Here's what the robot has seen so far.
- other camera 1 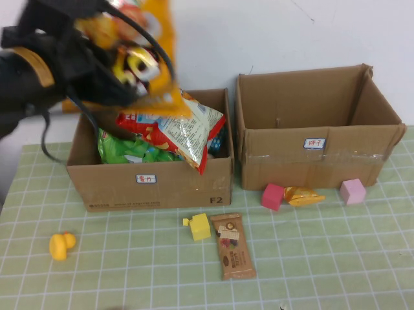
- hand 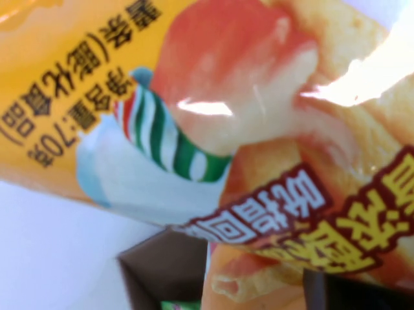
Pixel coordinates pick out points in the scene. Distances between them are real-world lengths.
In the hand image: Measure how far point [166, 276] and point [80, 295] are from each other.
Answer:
11.3 cm
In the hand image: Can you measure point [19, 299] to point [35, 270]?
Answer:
5.3 cm
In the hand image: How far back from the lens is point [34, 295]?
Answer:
48.1 cm
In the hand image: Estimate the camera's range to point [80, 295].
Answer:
51.0 cm
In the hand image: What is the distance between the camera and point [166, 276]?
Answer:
51.9 cm
